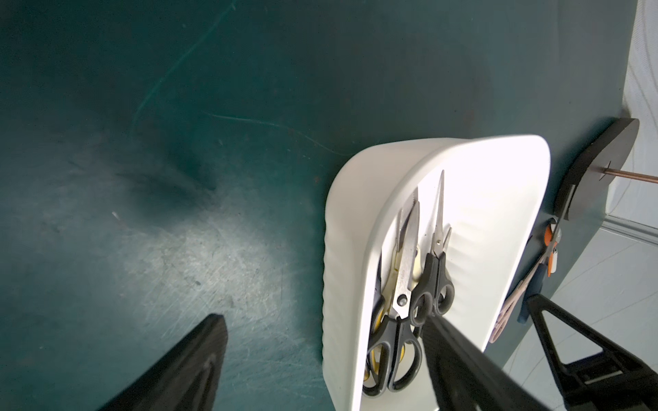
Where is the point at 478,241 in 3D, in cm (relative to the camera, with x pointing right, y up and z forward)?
(13.6, -3.4, 20.6)

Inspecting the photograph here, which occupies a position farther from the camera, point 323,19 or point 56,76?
point 323,19

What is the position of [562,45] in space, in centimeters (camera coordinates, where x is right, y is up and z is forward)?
(24.2, 14.9, 23.5)

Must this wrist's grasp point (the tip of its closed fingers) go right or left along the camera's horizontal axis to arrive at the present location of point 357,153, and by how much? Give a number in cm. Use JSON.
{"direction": "right", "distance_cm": 2.0}

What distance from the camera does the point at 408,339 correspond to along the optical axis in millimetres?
206

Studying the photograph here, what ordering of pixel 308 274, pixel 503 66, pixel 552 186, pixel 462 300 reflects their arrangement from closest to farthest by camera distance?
pixel 308 274, pixel 503 66, pixel 462 300, pixel 552 186

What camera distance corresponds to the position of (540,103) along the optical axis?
25.1 centimetres

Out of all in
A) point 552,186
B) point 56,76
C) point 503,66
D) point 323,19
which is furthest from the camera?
point 552,186

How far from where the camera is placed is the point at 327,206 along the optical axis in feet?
0.50

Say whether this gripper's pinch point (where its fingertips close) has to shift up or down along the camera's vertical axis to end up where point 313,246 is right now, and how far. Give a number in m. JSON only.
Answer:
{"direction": "up", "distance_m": 0.020}

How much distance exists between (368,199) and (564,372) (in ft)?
0.85

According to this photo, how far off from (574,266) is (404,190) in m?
0.86

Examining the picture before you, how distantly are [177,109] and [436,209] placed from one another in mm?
202

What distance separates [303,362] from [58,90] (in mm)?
223

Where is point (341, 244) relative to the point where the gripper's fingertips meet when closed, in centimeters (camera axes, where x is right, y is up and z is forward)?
(0.8, 2.8, 3.2)

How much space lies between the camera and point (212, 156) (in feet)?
0.38

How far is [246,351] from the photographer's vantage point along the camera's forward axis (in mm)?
167

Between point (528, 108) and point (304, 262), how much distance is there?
0.908 feet

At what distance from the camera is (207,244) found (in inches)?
5.02

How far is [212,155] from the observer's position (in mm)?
114

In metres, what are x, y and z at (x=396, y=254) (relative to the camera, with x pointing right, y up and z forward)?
(0.059, -0.043, 0.195)

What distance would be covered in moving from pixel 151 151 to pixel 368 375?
238 mm

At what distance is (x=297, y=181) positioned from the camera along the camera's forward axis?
142mm

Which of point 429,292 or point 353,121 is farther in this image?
point 429,292

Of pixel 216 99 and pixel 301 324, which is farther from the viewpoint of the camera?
pixel 301 324

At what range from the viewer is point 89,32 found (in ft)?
0.27

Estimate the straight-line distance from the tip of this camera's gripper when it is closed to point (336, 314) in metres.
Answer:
0.06
